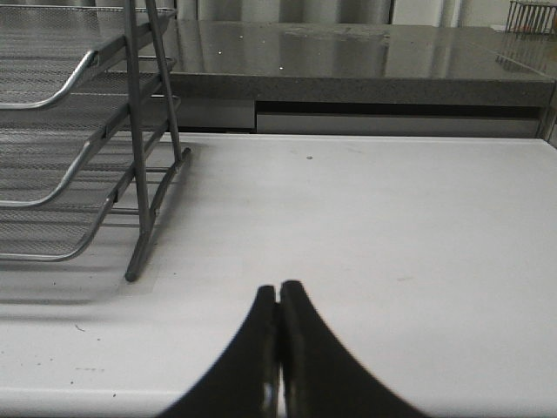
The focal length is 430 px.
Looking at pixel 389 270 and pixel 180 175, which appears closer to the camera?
pixel 389 270

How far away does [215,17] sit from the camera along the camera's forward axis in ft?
3.813

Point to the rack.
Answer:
[95, 131]

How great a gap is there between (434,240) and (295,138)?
30.7cm

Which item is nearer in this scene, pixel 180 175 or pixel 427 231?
pixel 427 231

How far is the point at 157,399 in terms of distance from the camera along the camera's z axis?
0.283 metres

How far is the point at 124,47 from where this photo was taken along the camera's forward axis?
369mm

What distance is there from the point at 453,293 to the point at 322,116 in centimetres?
38.5

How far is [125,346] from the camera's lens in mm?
319

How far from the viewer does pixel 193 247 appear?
0.426m

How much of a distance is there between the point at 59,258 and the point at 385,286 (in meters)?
0.271

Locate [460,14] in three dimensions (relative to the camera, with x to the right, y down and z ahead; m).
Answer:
(0.493, -0.492, 1.152)

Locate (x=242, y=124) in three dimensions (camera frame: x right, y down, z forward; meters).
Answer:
(-0.053, -0.117, 0.680)

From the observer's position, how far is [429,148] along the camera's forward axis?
2.159 feet

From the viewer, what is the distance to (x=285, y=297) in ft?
0.337

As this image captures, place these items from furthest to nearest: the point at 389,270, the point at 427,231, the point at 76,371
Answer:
the point at 427,231, the point at 389,270, the point at 76,371

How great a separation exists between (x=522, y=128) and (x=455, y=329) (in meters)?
0.483

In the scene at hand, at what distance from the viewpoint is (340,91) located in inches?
25.55
